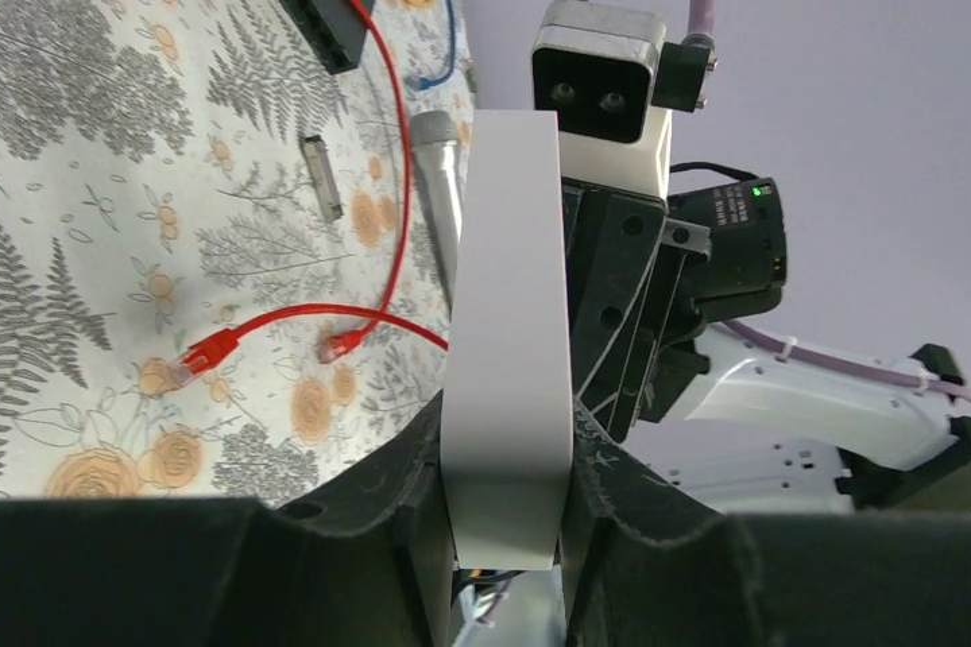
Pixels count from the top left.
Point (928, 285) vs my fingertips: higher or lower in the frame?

higher

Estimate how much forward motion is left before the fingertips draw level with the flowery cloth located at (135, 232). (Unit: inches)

4.9 inches

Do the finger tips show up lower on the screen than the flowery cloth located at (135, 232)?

yes

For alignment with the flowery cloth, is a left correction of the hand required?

yes

